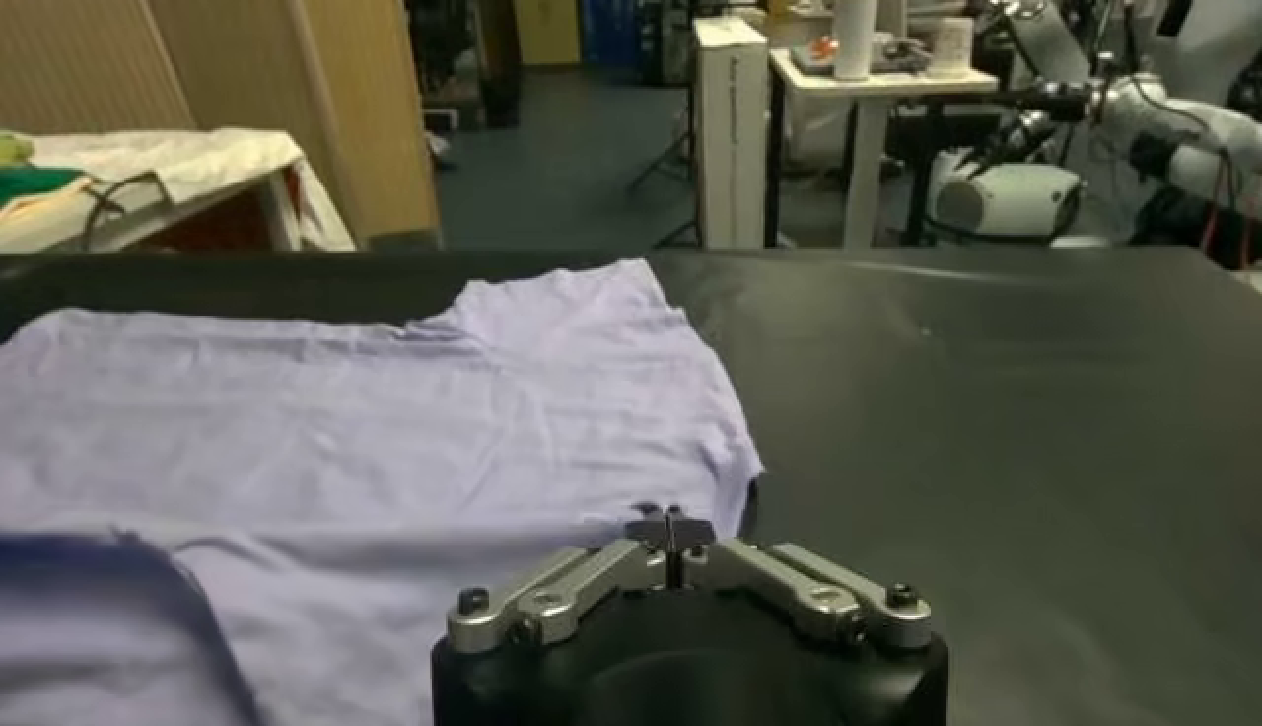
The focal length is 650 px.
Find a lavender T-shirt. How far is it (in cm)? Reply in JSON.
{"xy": [377, 444], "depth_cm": 36.4}
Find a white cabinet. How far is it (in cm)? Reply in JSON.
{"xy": [728, 121], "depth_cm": 117.2}
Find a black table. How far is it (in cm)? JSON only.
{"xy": [986, 415], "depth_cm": 36.2}
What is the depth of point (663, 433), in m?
0.360
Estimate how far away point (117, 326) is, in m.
0.498
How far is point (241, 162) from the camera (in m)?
1.046
